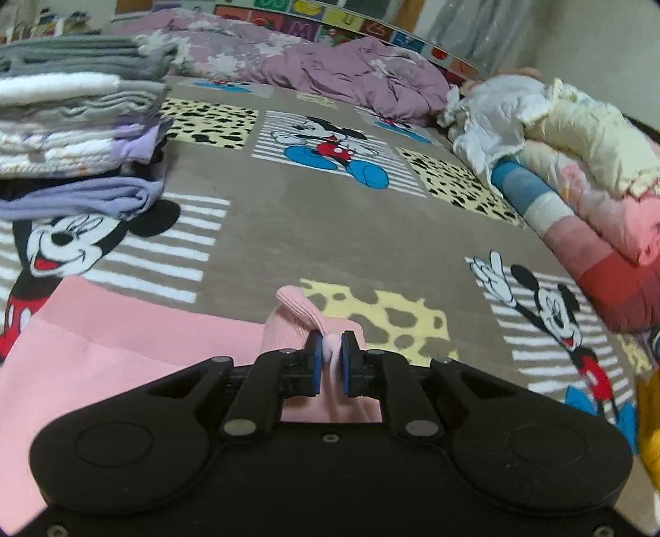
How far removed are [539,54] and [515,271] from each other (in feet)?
5.490

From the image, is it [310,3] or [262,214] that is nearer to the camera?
[262,214]

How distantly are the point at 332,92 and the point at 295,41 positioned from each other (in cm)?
37.3

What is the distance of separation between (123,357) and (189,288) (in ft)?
0.259

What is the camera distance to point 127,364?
0.150m

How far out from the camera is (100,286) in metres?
0.186

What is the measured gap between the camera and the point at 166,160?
35.7 cm

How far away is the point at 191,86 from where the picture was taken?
72.4 cm

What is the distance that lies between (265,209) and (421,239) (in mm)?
200

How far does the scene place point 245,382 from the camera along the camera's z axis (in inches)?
3.09

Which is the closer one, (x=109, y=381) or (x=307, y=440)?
(x=307, y=440)

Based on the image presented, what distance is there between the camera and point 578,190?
48.9 centimetres

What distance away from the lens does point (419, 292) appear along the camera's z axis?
0.987 ft

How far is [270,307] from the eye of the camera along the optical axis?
23.1cm

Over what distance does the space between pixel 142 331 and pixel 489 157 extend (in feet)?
2.855

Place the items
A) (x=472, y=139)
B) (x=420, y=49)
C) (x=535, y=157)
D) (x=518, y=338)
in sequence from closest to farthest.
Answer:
(x=518, y=338), (x=535, y=157), (x=472, y=139), (x=420, y=49)

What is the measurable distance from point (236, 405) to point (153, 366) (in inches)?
4.96

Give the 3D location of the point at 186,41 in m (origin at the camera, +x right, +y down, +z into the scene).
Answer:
(-0.556, -0.853, 0.844)

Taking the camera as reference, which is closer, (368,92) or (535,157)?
(535,157)

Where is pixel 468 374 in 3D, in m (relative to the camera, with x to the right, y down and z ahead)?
(0.041, 0.033, 0.082)

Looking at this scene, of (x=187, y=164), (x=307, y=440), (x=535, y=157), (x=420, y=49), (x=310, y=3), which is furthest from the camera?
(x=420, y=49)

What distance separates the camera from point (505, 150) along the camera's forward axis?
685 millimetres

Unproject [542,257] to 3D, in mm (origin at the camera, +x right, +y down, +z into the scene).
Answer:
(401, -15, 487)
